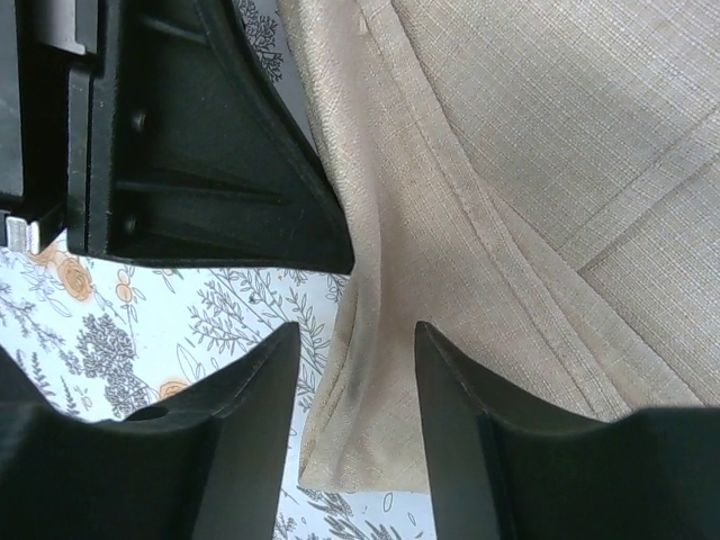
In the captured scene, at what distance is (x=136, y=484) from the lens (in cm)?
5.0

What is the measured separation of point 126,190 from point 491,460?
10.9 cm

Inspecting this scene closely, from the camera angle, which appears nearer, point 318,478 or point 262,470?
point 262,470

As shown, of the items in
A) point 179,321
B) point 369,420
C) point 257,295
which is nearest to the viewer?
point 369,420

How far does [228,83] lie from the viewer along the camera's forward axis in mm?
114

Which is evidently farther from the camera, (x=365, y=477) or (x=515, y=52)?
(x=365, y=477)

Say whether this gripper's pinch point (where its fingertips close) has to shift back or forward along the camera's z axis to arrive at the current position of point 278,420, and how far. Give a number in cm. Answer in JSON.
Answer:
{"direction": "back", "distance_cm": 3.8}

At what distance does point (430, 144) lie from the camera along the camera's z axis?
5.74 inches

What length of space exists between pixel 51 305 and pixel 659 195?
1.110 ft

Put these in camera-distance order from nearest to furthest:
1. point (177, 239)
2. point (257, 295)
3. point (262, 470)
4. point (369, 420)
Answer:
point (262, 470) → point (177, 239) → point (369, 420) → point (257, 295)

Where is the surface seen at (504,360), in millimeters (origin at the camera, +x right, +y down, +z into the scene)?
(52, 31, 158)

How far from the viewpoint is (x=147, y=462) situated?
1.89 inches

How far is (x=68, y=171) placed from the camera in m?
0.109

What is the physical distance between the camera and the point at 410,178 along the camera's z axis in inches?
5.83

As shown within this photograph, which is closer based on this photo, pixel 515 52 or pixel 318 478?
pixel 515 52

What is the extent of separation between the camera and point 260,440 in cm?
9.2

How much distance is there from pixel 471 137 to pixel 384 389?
0.104 m

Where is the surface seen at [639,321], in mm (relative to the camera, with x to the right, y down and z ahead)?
(94, 16, 147)

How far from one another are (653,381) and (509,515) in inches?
4.43

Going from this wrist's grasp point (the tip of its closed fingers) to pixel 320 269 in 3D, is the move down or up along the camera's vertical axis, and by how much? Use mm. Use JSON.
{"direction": "up", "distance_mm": 21}

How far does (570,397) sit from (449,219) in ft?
0.245

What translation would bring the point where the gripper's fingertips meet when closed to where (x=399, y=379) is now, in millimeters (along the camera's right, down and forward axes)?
(18, 24, 32)

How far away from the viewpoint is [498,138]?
14.7cm

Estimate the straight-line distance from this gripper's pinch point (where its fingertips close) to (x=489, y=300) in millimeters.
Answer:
48

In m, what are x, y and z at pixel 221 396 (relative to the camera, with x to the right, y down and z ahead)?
(-0.026, 0.023, 0.084)

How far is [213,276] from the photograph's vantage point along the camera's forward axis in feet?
0.735

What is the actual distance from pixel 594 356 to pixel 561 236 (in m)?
0.041
